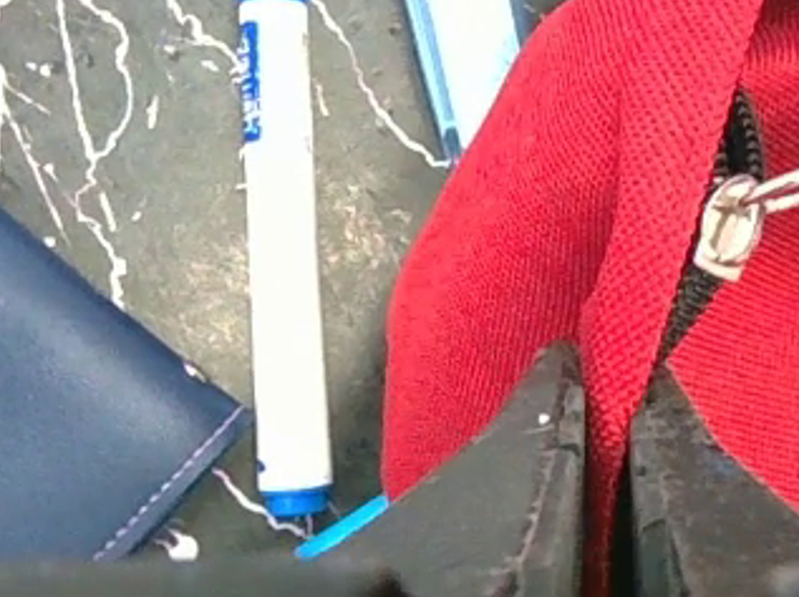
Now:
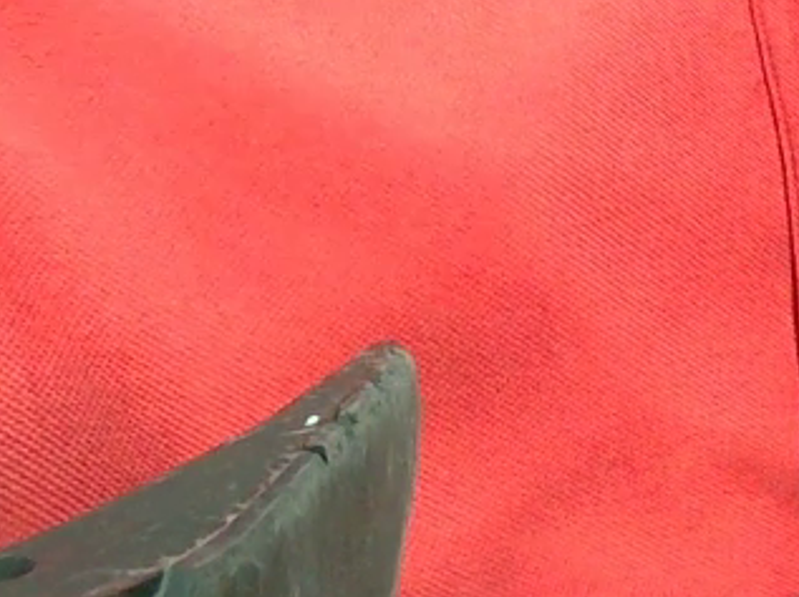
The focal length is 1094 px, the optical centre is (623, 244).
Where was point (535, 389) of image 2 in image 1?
out of view
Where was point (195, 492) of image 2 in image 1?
on the gripper
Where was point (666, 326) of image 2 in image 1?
out of view
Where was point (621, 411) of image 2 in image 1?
out of view
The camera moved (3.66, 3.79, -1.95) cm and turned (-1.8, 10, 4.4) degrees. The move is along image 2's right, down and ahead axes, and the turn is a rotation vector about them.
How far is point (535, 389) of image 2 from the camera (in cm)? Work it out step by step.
Match in image 1: out of view, so can't triangulate
Depth ≈ 19.6 cm
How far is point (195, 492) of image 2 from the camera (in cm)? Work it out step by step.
Match in image 1: it moves with the camera, so can't triangulate
Depth ≈ 9.2 cm
